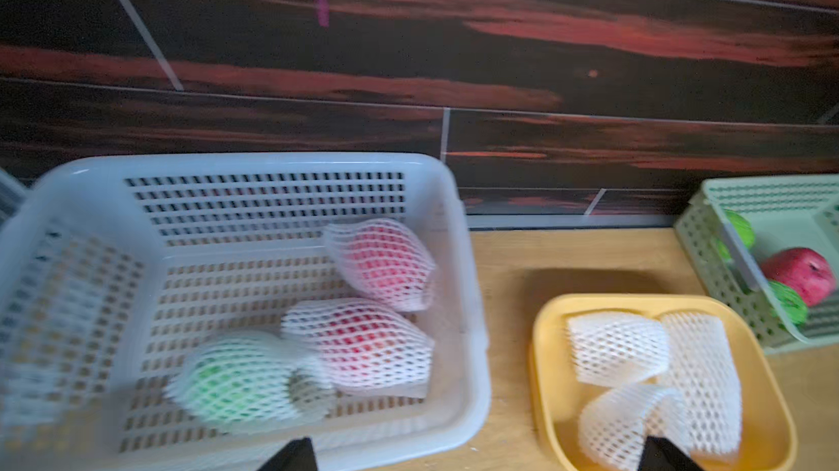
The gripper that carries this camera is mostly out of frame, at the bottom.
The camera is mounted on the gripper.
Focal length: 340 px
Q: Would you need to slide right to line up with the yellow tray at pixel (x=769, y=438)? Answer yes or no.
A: Yes.
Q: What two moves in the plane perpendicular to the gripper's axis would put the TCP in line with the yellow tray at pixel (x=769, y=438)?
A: Shift 27.9 centimetres right and 19.3 centimetres down.
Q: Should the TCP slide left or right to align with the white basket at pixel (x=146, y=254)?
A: Left.
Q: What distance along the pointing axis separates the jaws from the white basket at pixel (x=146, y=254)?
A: It's 25.3 centimetres.
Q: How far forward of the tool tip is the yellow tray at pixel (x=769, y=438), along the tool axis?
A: Still 15.3 centimetres.
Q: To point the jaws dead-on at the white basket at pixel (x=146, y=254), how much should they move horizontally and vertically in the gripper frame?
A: Go 33.2 centimetres left and 6.1 centimetres down.
